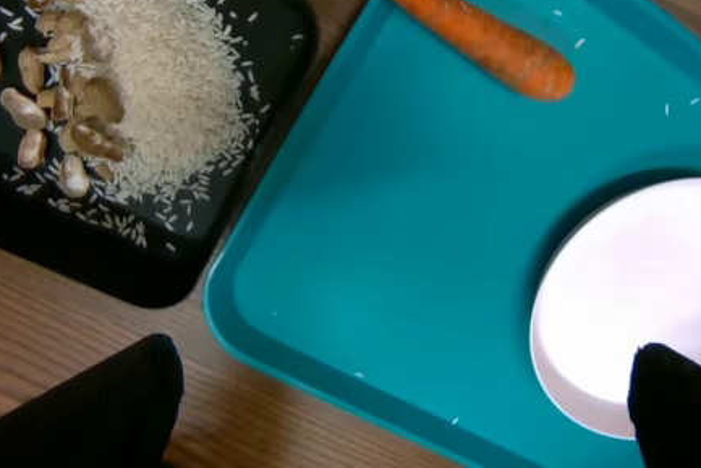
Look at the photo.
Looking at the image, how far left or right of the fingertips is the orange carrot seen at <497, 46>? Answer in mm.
46 right
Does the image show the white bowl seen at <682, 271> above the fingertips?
yes
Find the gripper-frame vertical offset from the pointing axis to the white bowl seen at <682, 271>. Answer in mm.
134 down
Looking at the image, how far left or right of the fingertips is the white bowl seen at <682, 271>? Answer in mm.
180 right
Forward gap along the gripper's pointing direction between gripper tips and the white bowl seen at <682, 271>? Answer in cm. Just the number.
21.1
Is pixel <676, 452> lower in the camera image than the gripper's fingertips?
yes
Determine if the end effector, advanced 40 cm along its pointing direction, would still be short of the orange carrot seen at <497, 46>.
no
